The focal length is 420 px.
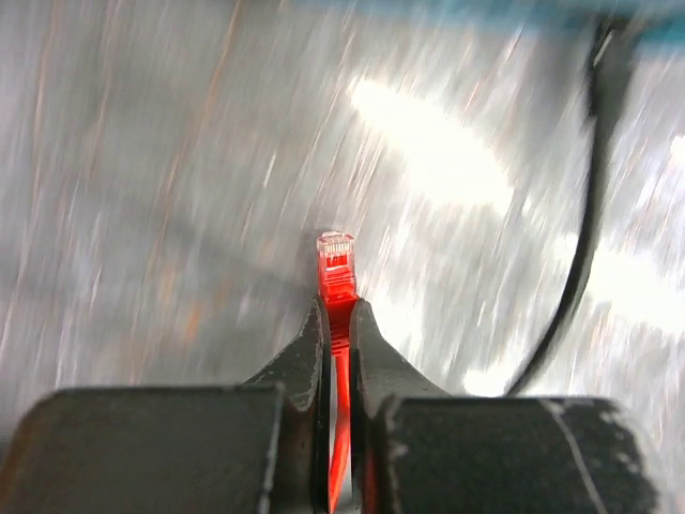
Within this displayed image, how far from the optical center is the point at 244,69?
0.433 feet

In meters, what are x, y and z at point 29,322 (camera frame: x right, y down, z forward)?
(-0.109, 0.022, 0.141)

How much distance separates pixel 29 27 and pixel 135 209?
0.187 feet

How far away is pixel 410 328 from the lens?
0.17m

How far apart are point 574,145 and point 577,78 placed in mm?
24

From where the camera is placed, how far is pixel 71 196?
0.435 ft

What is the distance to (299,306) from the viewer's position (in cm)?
15.9

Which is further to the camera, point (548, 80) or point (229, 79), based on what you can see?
point (548, 80)

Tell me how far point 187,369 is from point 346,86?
4.63 inches

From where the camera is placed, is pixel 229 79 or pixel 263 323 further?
pixel 263 323

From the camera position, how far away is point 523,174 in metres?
0.16

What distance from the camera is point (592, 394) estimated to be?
20.3 centimetres

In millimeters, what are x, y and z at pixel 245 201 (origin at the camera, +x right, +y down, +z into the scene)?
(-35, -20, 144)

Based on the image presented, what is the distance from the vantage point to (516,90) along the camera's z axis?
0.15m

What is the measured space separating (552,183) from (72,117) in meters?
0.17

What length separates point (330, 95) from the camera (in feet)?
0.46

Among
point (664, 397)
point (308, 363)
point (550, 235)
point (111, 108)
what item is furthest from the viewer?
point (664, 397)
